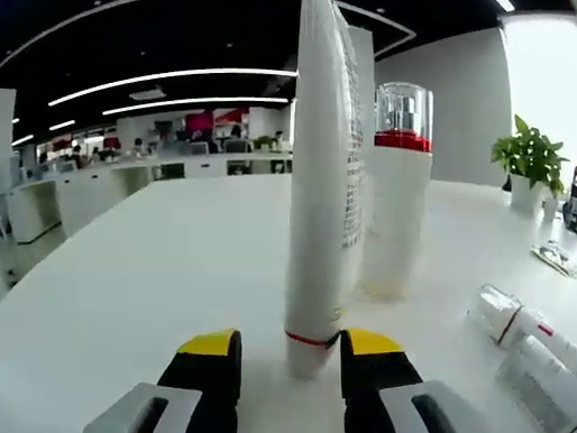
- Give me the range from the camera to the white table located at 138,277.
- 0.192m.
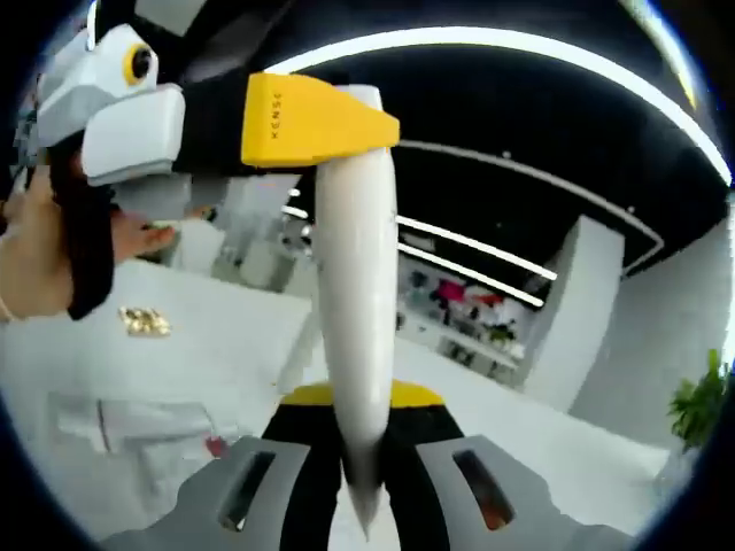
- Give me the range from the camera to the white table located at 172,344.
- 0.208m.
